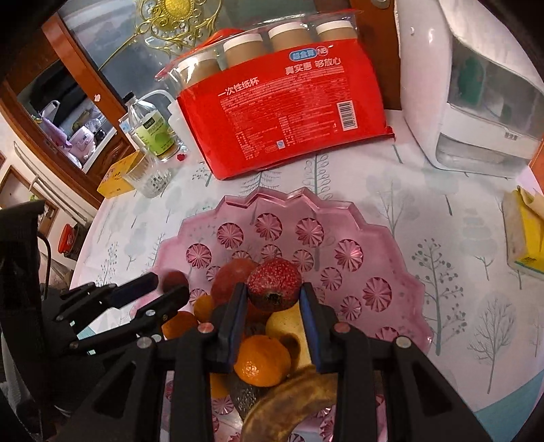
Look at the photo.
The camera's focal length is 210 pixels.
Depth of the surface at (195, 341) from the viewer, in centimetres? 6.9
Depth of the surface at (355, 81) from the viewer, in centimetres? 20.3
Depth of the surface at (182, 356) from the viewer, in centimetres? 6.0
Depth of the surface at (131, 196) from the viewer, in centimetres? 42.3
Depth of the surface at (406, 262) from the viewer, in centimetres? 19.2
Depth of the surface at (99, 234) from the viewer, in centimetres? 40.9
